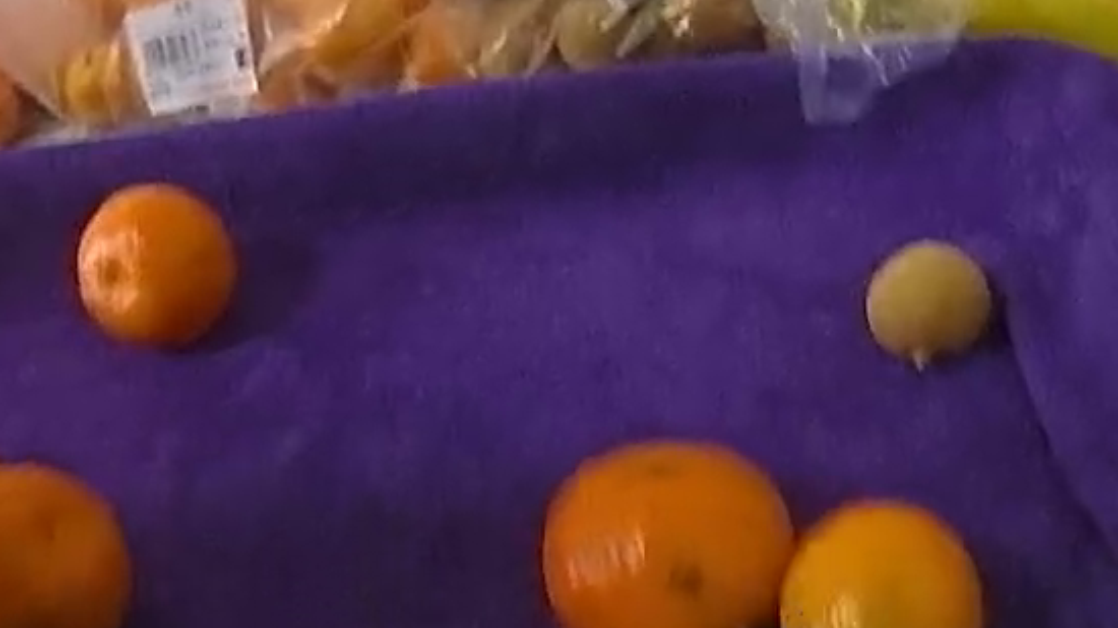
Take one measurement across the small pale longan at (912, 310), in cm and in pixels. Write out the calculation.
Real size ≈ 2.7 cm
Edges: (870, 332), (984, 275)
Size in the image = sqrt((984 - 870)^2 + (332 - 275)^2) = 127 px
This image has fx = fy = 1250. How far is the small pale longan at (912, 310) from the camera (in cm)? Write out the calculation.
Depth = focal length * real size / size in the image = 1250 * 2.7 / 127 = 26.6 cm
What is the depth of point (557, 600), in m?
0.207
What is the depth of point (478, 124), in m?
0.315
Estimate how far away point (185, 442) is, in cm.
27.9
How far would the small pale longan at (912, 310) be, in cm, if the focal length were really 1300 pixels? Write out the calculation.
Depth = focal length * real size / size in the image = 1300 * 2.7 / 127 = 27.6 cm
